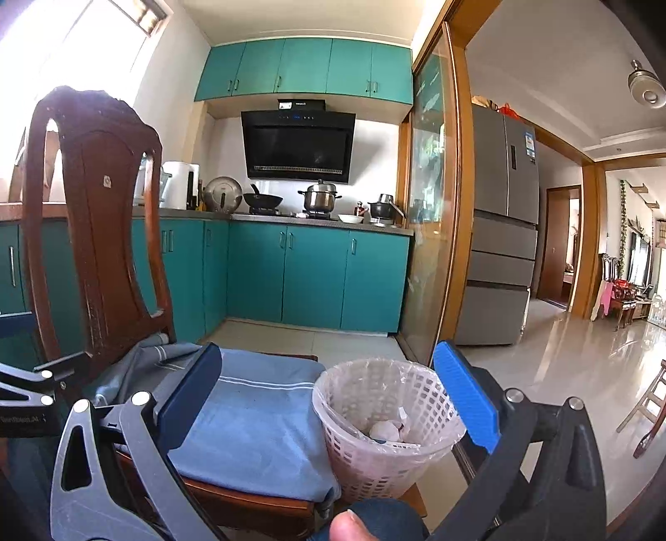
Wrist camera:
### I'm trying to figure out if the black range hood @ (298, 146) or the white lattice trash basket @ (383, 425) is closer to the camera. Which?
The white lattice trash basket.

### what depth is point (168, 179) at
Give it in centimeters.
The depth is 105.1 cm.

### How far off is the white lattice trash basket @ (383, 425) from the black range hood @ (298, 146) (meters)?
approx 2.006 m

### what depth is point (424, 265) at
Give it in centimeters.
About 146.7 cm.

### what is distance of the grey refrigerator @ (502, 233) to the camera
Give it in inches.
Maybe 59.9 in.

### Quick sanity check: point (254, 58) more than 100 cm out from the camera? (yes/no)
yes

